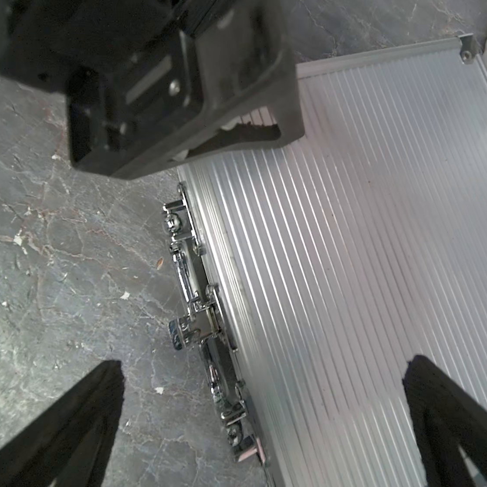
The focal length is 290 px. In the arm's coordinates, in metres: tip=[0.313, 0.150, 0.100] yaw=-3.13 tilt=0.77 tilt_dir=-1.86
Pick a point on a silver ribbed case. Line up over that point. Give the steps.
Silver ribbed case: pixel (381, 242)
Where the gripper would land: (240, 364)
Error right in the image ≈ 0.073 m
Error up in the image ≈ 0.052 m
Image right, in the arm's axes = (cos(yaw), sin(yaw)) = (cos(-3.13), sin(-3.13)) = (-1.000, -0.012)
Image up, in the arm's axes = (-sin(yaw), cos(yaw)) = (0.012, -1.000)
Move = error right * image right + error up * image up = 0.073 * (-1.000, -0.012) + 0.052 * (0.012, -1.000) = (-0.072, -0.053) m
New position = tip + move = (0.313, 0.150) + (-0.072, -0.053) = (0.241, 0.097) m
Distance to move = sqrt((-0.072)^2 + (-0.053)^2) = 0.089 m
Lined up to begin with (within 0.02 m)? 0.089 >= 0.02, so no
